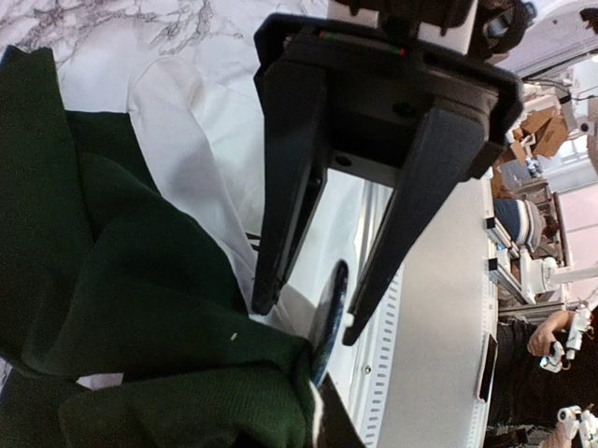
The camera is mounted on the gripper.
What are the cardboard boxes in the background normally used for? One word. Storage
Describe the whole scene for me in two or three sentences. A black two-finger gripper is open over some crumpled fabric, dark green and white, with a dark blue edge of something between the fingers. Part of the surface behind it has a white marble pattern. On the right is a cluttered room with cardboard boxes, and a person's hand is holding a white device.
Depth estimate for the point at (493, 88), please. Answer in cm. Roughly 8.9 centimeters.
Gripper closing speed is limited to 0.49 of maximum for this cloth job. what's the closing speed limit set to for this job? It's limited to 0.49 of maximum.
Estimate the camera's range to the point near (331, 302). Answer in cm. It's roughly 9.2 centimeters from the lens.
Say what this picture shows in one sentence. A black robot-style gripper is reaching toward dark green and white cloth, with a messy workspace off to the right.
